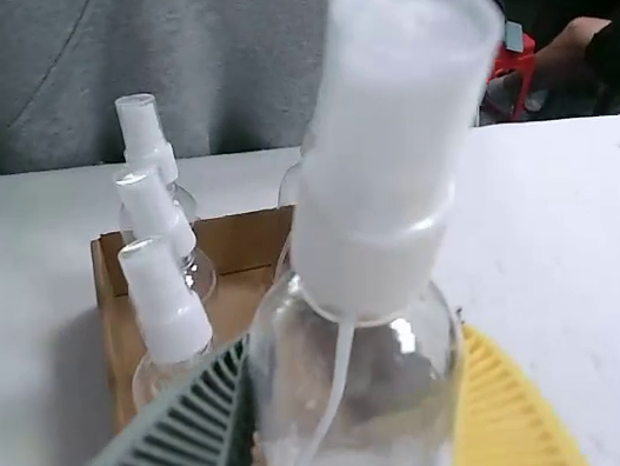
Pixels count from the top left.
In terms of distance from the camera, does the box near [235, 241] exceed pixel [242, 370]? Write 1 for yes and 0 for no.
1
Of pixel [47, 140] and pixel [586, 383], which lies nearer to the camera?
pixel [586, 383]
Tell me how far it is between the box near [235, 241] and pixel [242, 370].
10.0 inches
